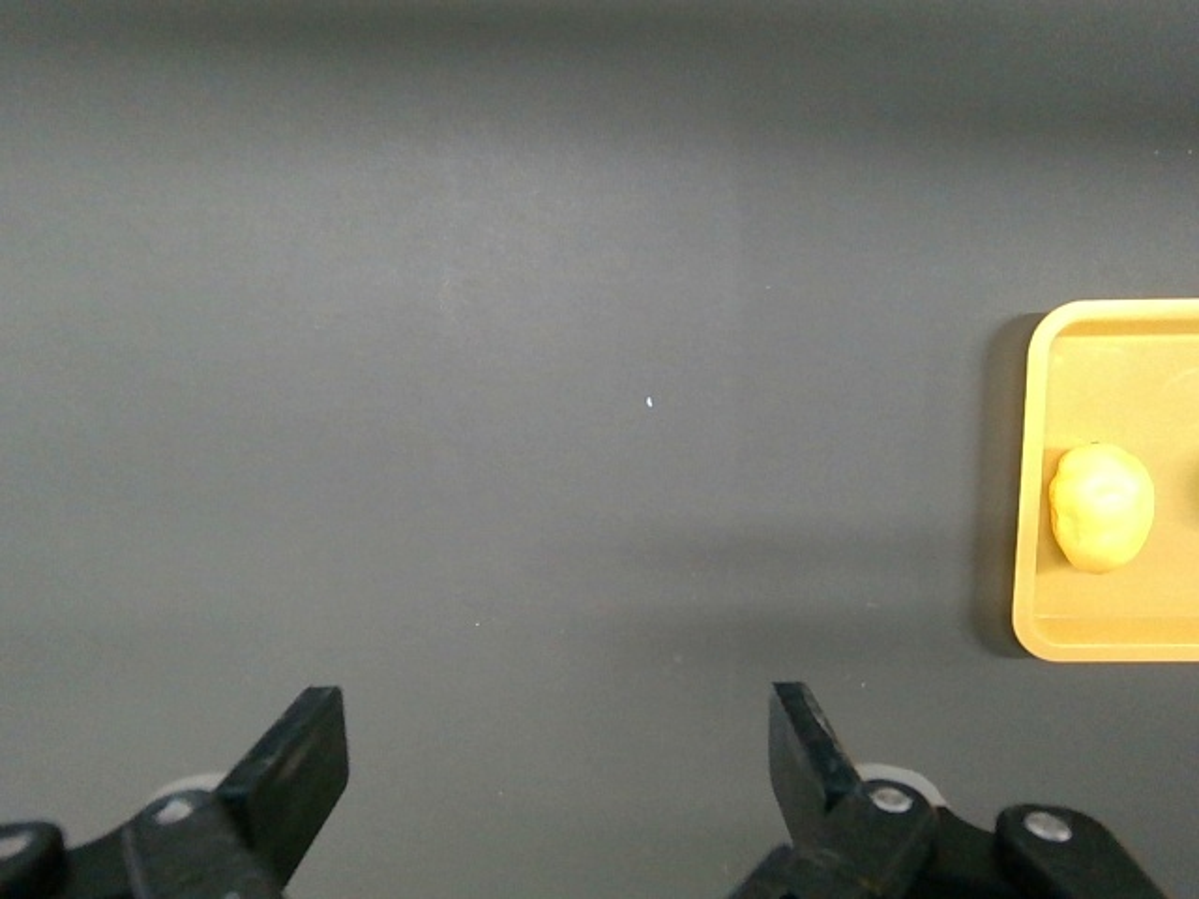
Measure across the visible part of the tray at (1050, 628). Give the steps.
Actual size ≈ 26.3 cm
Opposite edges: (1105, 302), (1105, 662)
Apparent size = 662 - 302 = 360 px
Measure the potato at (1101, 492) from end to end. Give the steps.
Actual size ≈ 9.1 cm
Opposite edges: (1101, 442), (1101, 572)
Apparent size = 572 - 442 = 130 px
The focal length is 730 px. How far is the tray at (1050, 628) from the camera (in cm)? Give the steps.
Depth = focal length × actual size / apparent size = 730 × 26.3 / 360 = 53.3 cm
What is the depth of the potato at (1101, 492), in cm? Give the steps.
Depth = focal length × actual size / apparent size = 730 × 9.1 / 130 = 51.1 cm
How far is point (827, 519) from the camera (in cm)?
55.4
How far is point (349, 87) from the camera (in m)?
0.525
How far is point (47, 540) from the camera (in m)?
0.575
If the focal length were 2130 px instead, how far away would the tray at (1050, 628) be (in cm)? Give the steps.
Depth = focal length × actual size / apparent size = 2130 × 26.3 / 360 = 155.6 cm
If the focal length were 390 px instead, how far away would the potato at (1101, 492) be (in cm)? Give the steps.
Depth = focal length × actual size / apparent size = 390 × 9.1 / 130 = 27.3 cm
